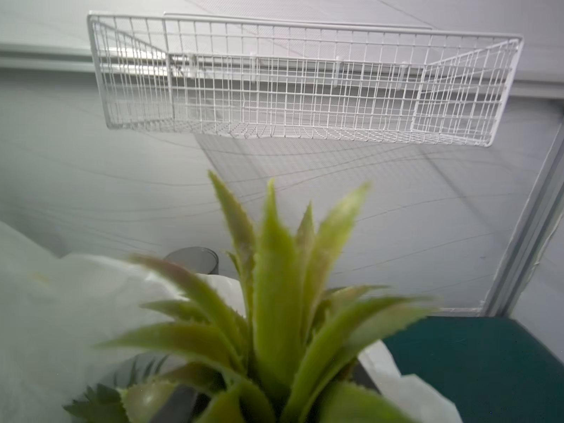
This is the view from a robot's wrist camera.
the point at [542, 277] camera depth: 45cm
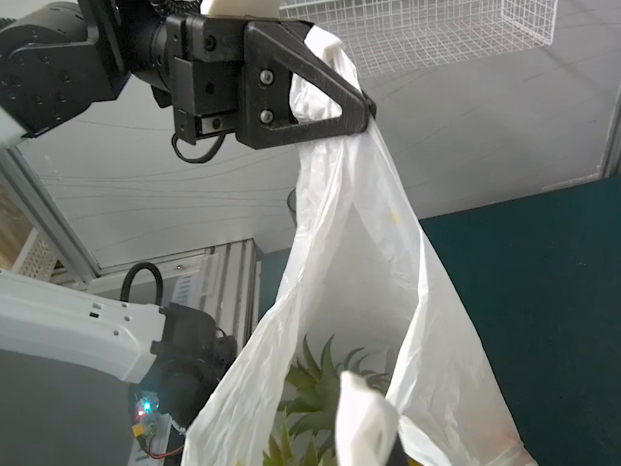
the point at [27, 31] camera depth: 27cm
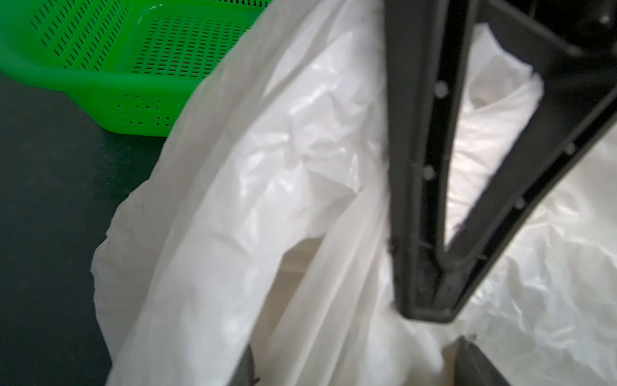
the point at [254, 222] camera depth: 7cm
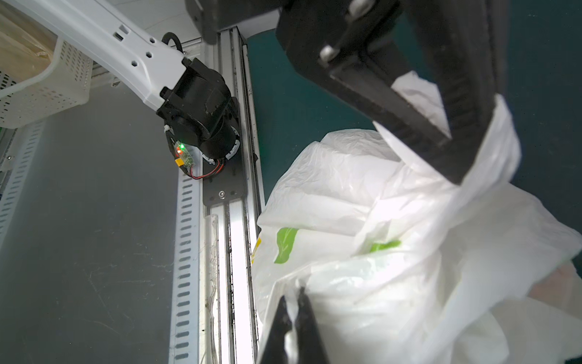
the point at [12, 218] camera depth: 46cm
